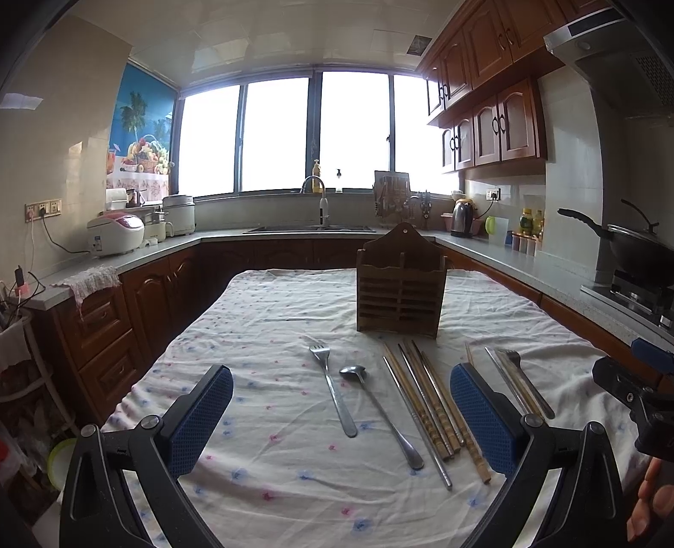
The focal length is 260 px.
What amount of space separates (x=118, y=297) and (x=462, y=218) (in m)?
2.096

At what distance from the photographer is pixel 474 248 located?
1.162 metres

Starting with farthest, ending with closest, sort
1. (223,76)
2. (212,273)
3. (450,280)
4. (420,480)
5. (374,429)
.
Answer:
(223,76), (212,273), (450,280), (374,429), (420,480)

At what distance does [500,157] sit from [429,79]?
1323 millimetres

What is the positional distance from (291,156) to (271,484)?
2.641 meters

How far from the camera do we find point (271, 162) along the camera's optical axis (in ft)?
7.991

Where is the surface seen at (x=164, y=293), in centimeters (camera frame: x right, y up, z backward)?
(-88.4, -9.7, -116.9)

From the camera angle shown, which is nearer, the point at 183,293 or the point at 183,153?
the point at 183,293

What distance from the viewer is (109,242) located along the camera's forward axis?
3.216ft

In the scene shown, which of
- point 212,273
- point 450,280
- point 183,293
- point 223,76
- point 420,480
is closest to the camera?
point 420,480

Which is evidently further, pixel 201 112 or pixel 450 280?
pixel 201 112

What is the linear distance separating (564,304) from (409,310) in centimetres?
45.3

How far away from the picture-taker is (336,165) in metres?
2.447

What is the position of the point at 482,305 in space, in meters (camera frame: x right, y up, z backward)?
(0.342, -0.072, -0.561)

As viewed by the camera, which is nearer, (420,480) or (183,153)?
(420,480)

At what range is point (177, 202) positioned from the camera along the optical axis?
169.1cm

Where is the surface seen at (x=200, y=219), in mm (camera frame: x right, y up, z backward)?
(-1265, 509, -2234)

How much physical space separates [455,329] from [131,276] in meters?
1.171

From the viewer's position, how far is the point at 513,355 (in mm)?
343

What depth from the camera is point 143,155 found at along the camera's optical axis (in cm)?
180.8

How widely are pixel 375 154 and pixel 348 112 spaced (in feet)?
1.679

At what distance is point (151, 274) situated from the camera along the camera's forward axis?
3.443ft

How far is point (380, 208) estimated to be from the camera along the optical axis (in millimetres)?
2189
